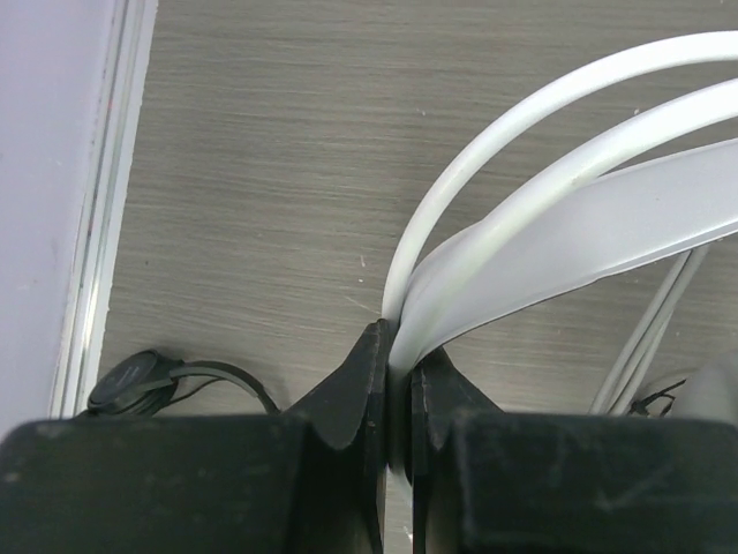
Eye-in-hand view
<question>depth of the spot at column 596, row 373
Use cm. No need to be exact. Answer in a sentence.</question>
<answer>It's about 40 centimetres away.</answer>
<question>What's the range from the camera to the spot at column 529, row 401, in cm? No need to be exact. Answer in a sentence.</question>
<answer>I'd say 41 centimetres.</answer>
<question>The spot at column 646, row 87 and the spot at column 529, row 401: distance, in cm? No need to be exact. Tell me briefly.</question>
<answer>About 29 centimetres, straight-line.</answer>
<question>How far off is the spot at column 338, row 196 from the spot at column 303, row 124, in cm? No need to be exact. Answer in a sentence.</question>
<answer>That's roughly 8 centimetres.</answer>
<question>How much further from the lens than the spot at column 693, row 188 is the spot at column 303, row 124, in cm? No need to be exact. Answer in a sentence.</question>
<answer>The gap is 38 centimetres.</answer>
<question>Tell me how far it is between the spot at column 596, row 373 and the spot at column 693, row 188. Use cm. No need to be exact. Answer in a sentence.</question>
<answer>I get 35 centimetres.</answer>
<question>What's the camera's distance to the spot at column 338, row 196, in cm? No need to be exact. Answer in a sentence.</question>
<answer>Its depth is about 46 centimetres.</answer>
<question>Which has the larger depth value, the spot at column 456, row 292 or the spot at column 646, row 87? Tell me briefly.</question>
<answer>Probably the spot at column 646, row 87.</answer>
